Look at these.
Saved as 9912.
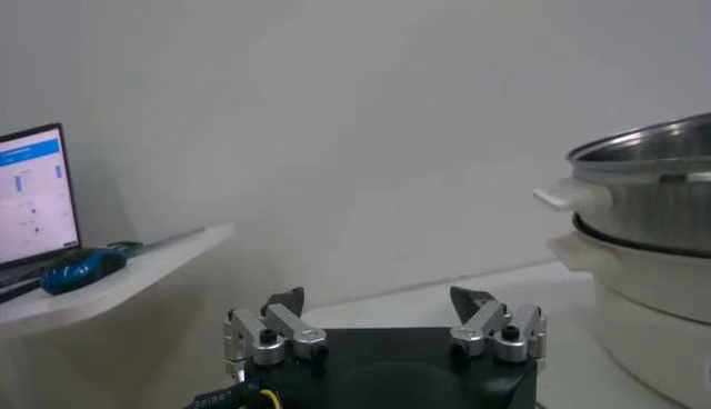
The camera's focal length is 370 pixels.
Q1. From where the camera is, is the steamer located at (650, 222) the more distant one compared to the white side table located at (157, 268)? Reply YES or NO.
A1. NO

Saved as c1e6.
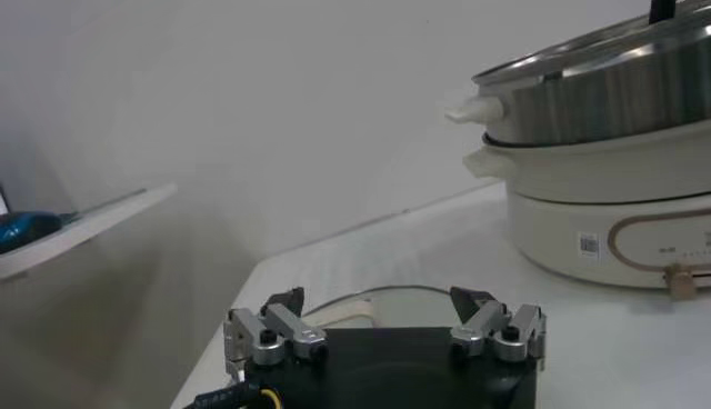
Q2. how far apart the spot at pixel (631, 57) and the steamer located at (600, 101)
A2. Approximately 3.4 centimetres

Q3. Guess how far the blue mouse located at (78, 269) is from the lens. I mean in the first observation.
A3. Approximately 40.2 centimetres

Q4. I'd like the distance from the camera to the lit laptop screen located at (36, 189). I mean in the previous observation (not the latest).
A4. Approximately 69.8 centimetres

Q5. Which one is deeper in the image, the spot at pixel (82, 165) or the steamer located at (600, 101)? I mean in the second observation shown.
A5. The spot at pixel (82, 165)

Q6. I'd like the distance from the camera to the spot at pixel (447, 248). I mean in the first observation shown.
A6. Approximately 68.4 centimetres

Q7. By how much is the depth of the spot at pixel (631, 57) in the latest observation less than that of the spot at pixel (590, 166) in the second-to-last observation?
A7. 7.7 centimetres

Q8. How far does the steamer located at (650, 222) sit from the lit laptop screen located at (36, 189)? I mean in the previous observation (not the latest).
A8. Approximately 95.0 centimetres

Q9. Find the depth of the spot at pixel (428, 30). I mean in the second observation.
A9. Approximately 64.9 centimetres

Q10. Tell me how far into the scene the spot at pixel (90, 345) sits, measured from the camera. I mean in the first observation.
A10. Approximately 81.5 centimetres

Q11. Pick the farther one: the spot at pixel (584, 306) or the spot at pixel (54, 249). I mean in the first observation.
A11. The spot at pixel (54, 249)

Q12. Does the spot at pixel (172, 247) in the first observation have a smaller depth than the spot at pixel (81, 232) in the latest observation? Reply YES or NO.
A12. NO

